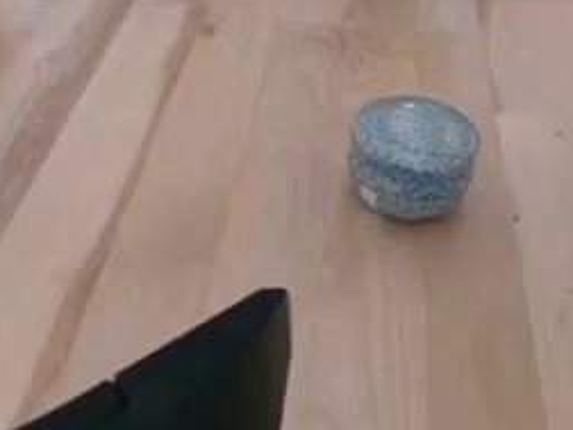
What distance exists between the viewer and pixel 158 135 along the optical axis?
393 mm

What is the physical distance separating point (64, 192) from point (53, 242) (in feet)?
0.10

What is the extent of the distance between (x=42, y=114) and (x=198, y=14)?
13.3cm

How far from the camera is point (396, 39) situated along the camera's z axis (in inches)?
18.77

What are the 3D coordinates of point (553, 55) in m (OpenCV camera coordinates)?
(0.177, -0.106, 0.473)

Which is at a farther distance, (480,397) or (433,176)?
(433,176)

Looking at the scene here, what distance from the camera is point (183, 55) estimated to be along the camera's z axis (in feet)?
1.47

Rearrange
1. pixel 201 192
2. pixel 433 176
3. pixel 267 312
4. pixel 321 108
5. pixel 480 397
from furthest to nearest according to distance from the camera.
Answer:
pixel 321 108 > pixel 201 192 > pixel 433 176 > pixel 480 397 > pixel 267 312

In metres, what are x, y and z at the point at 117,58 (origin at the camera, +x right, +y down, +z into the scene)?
(-0.095, -0.090, 0.443)

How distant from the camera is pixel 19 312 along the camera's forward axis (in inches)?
12.17

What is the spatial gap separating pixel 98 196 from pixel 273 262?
3.52 inches

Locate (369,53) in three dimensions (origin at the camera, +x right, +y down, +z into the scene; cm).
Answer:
(5.3, -10.1, 46.3)

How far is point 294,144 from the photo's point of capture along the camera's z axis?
15.48 inches

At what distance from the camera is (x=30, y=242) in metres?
0.34

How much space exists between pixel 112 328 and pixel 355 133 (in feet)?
0.44

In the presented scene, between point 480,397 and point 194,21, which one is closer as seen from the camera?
point 480,397

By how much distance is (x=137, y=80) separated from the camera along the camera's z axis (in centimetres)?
42.9

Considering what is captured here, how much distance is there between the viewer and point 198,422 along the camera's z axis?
76mm

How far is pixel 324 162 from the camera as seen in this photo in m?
0.38

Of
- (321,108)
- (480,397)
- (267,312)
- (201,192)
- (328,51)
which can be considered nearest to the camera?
(267,312)

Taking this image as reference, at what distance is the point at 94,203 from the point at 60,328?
2.78 inches

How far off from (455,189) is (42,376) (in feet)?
0.61

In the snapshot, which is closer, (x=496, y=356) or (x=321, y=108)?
(x=496, y=356)
